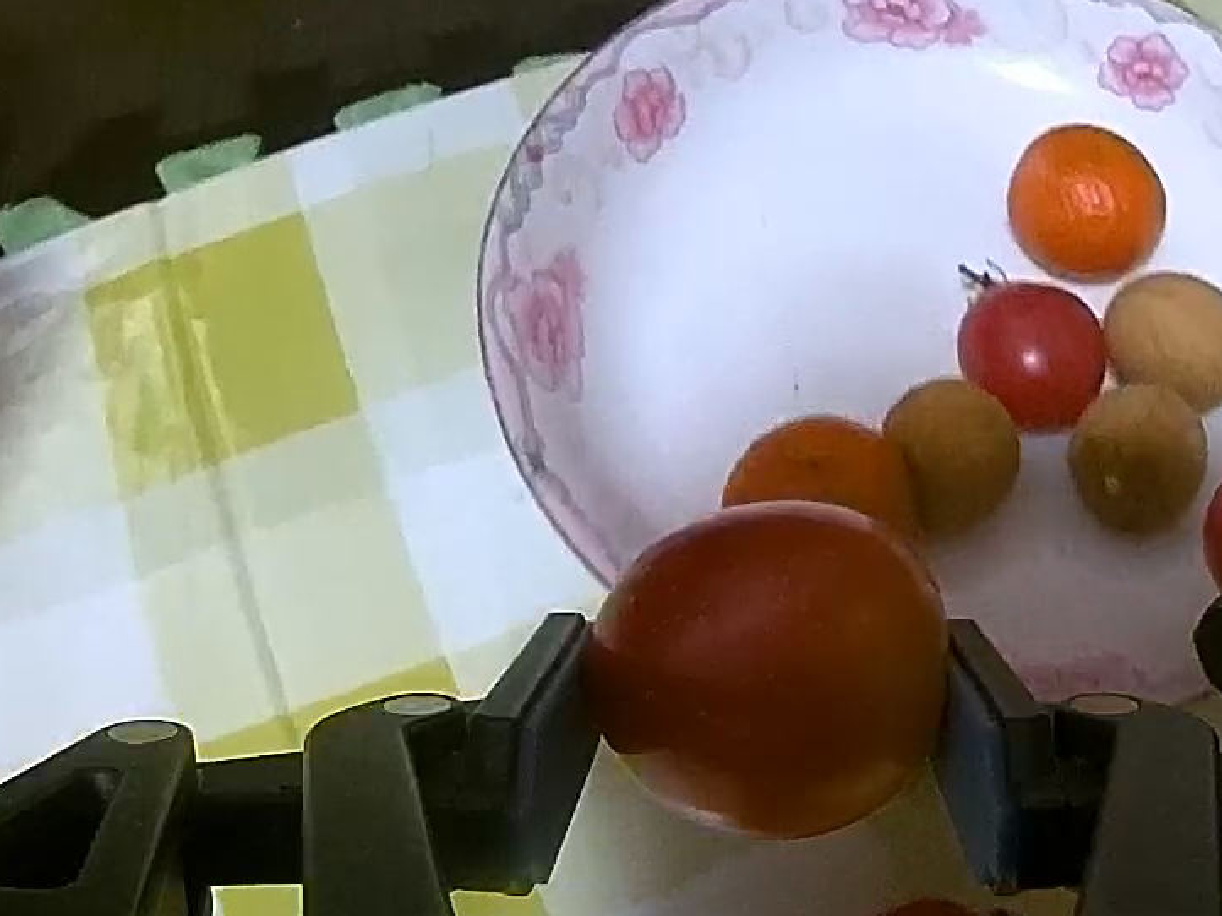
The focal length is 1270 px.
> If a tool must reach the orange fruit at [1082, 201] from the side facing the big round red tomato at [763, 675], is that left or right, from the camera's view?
left
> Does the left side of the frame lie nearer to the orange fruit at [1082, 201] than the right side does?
no
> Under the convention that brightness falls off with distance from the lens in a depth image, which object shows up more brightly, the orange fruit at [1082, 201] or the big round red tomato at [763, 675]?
the big round red tomato
